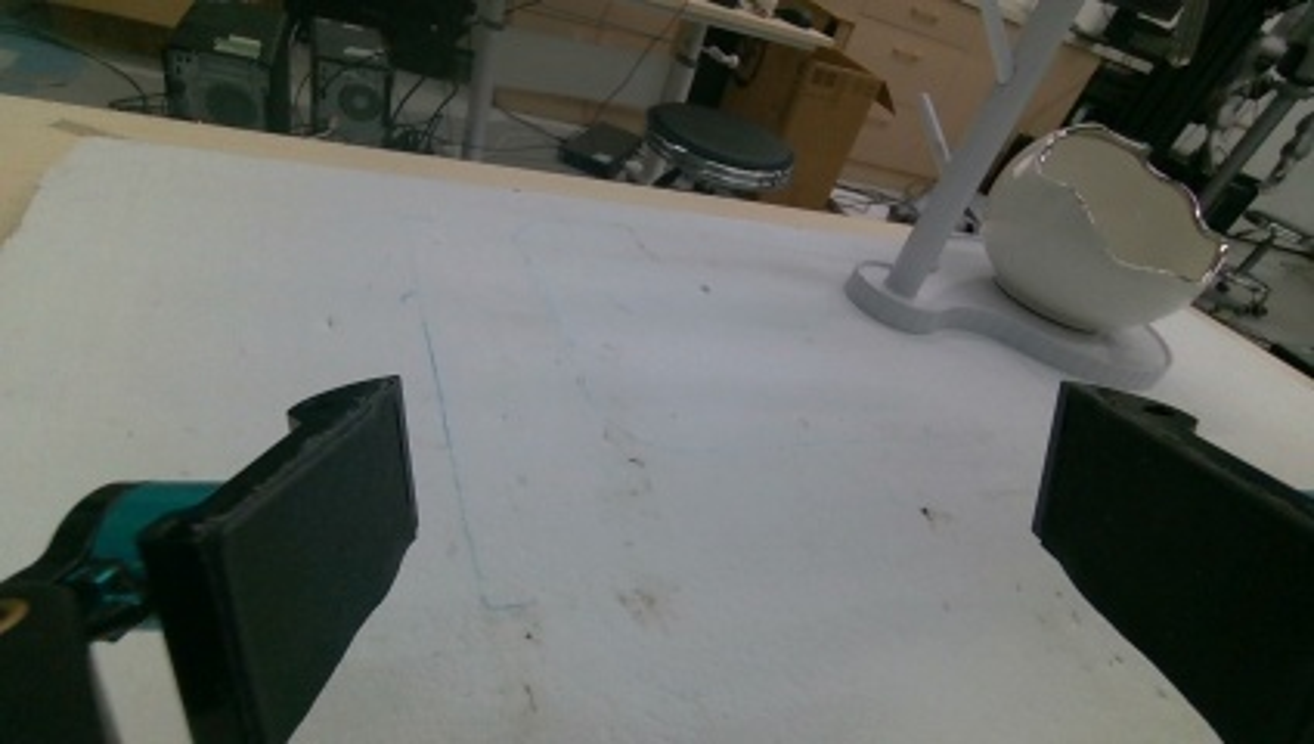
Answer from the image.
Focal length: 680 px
For a 2 inches opening, is the white egg-shaped bowl at [1107, 252] narrow enough?

No

Between the white egg-shaped bowl at [1107, 252] and the white stand at [1123, 361], how far is it? Use a full sentence.

Between the white stand at [1123, 361] and the white egg-shaped bowl at [1107, 252], the distance is 3.3 inches.

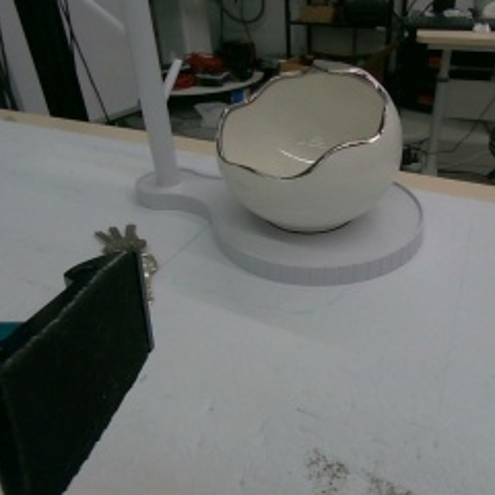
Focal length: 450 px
Between the white egg-shaped bowl at [308, 139] and the white stand at [347, 254], how far is it? Use a full sentence.

Between the white stand at [347, 254] and the white egg-shaped bowl at [308, 139], the distance is 4.8 inches.

